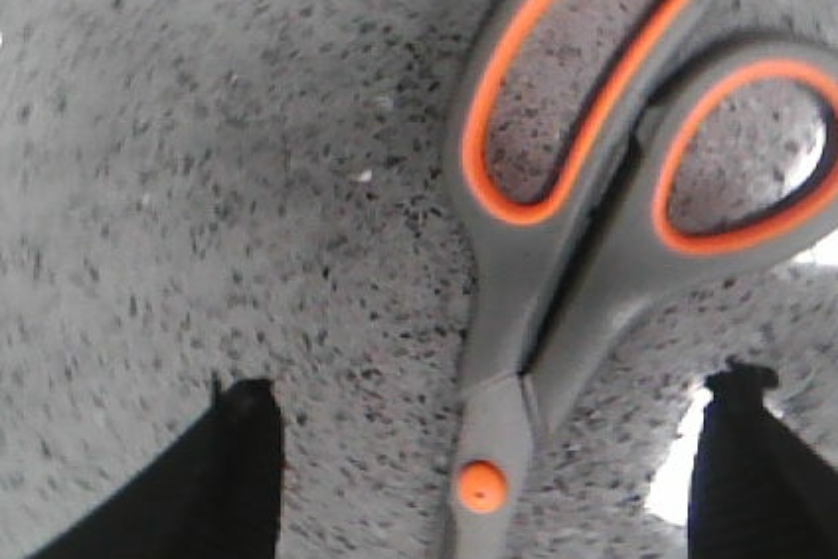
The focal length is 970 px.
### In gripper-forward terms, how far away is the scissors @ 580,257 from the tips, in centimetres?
7.7 centimetres.

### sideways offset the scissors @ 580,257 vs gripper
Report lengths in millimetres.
Right: 19 millimetres.

